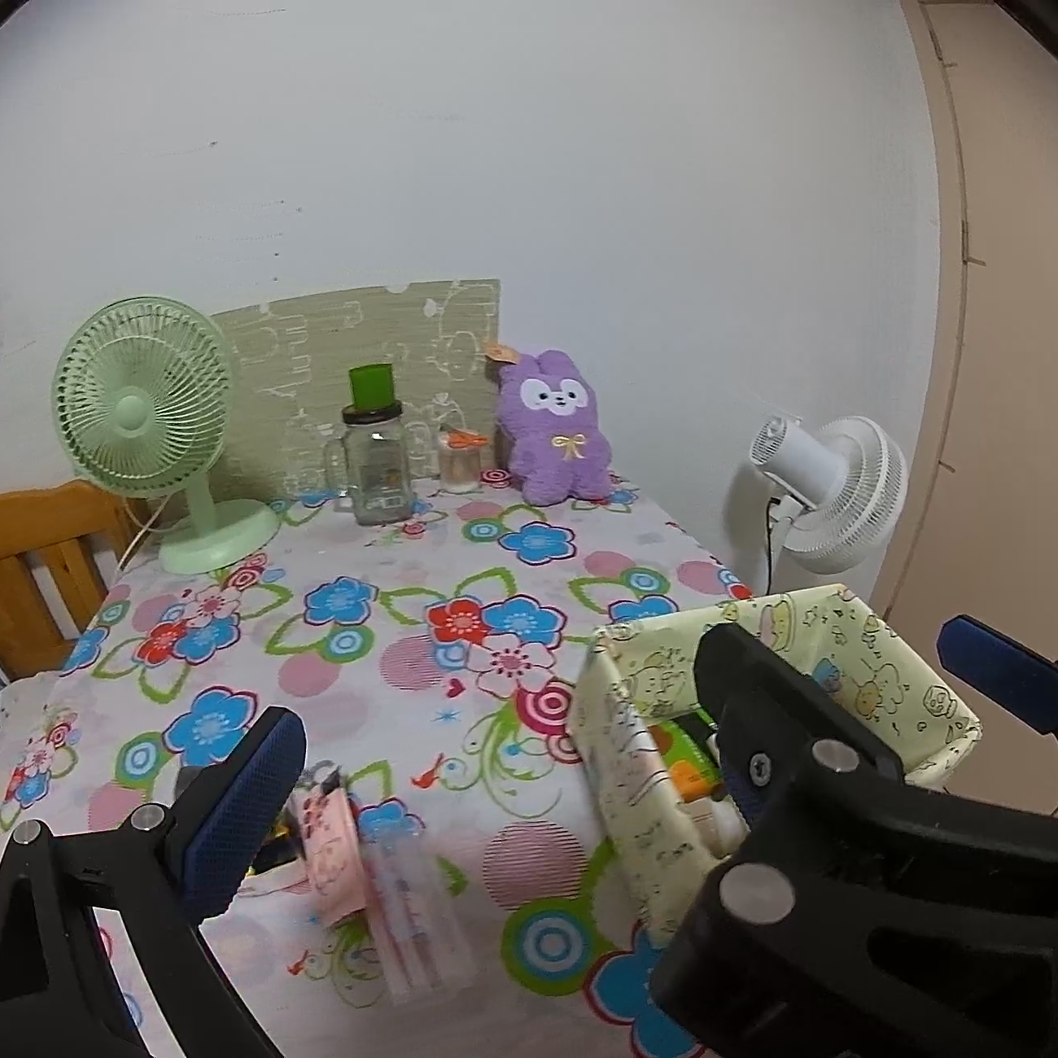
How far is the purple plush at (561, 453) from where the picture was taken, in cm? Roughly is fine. 60 cm
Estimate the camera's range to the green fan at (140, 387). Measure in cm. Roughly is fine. 35 cm
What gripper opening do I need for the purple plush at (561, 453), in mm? 115 mm
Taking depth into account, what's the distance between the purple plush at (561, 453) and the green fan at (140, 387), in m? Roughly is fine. 0.48 m
